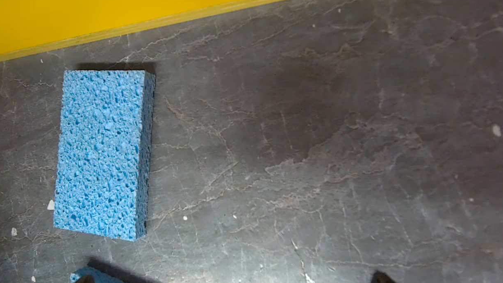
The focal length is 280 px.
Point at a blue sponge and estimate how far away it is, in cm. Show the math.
Position in the image: (108, 99)
Edge pixels: (99, 234), (109, 71)
Apparent span = √((109 − 99)² + (234 − 71)²) = 163 px
Physical span ≈ 11.8 cm
Depth = focal length × physical span / apparent span = 280 × 11.8 / 163 = 20.3 cm
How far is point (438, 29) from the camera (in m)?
0.170
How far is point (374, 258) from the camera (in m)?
0.174
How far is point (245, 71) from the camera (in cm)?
20.1
